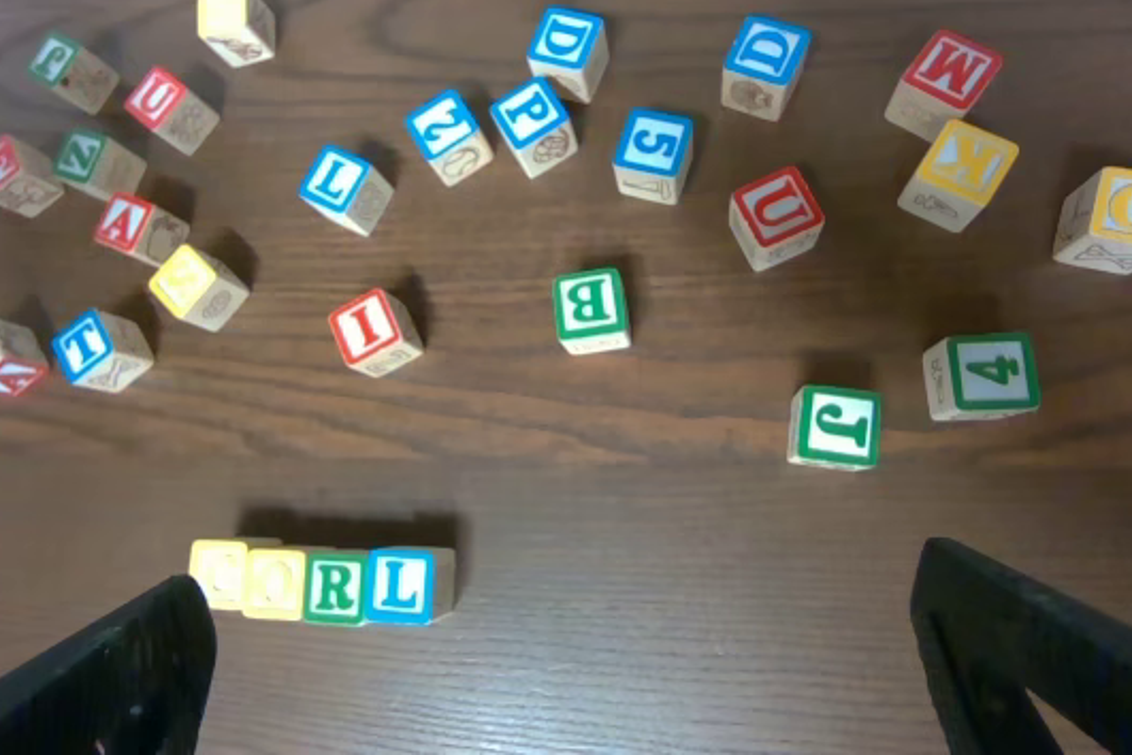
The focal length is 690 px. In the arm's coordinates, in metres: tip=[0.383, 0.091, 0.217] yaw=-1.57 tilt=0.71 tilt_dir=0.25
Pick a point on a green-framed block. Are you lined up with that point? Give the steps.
Green-framed block: pixel (834, 412)
Spot straight below the gripper: (646, 572)
Error right in the image ≈ 0.079 m
Error up in the image ≈ 0.063 m
Image right, in the arm's axes = (cos(yaw), sin(yaw)) = (cos(-1.57), sin(-1.57)) = (0.001, -1.000)
Image up, in the arm's axes = (-sin(yaw), cos(yaw)) = (1.000, 0.001)
Move = error right × image right + error up × image up = 0.079 × (0.001, -1.000) + 0.063 × (1.000, 0.001) = (0.063, -0.079) m
Goal = tip + move = (0.383, 0.091) + (0.063, -0.079) = (0.446, 0.012) m
Length of the move = √(0.063² + (-0.079)²) = 0.101 m
Lined up (within 0.02 m)? 0.101 ≥ 0.02, so no
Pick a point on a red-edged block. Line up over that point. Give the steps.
Red-edged block: pixel (380, 342)
Spot straight below the gripper: (646, 572)
Error right in the image ≈ -0.117 m
Error up in the image ≈ 0.102 m
Image right, in the arm's axes = (cos(yaw), sin(yaw)) = (cos(-1.57), sin(-1.57)) = (0.001, -1.000)
Image up, in the arm's axes = (-sin(yaw), cos(yaw)) = (1.000, 0.001)
Move = error right × image right + error up × image up = -0.117 × (0.001, -1.000) + 0.102 × (1.000, 0.001) = (0.102, 0.117) m
Goal = tip + move = (0.383, 0.091) + (0.102, 0.117) = (0.485, 0.208) m
Length of the move = √(0.102² + 0.117²) = 0.155 m
Already lined up (within 0.02 m)? 0.155 ≥ 0.02, so no
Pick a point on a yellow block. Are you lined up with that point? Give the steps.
Yellow block: pixel (971, 156)
Spot straight below the gripper: (646, 572)
Error right in the image ≈ 0.141 m
Error up in the image ≈ 0.168 m
Image right, in the arm's axes = (cos(yaw), sin(yaw)) = (cos(-1.57), sin(-1.57)) = (0.001, -1.000)
Image up, in the arm's axes = (-sin(yaw), cos(yaw)) = (1.000, 0.001)
Move = error right × image right + error up × image up = 0.141 × (0.001, -1.000) + 0.168 × (1.000, 0.001) = (0.168, -0.141) m
Goal = tip + move = (0.383, 0.091) + (0.168, -0.141) = (0.551, -0.050) m
Length of the move = √(0.168² + (-0.141)²) = 0.219 m
Lined up (within 0.02 m)? 0.219 ≥ 0.02, so no
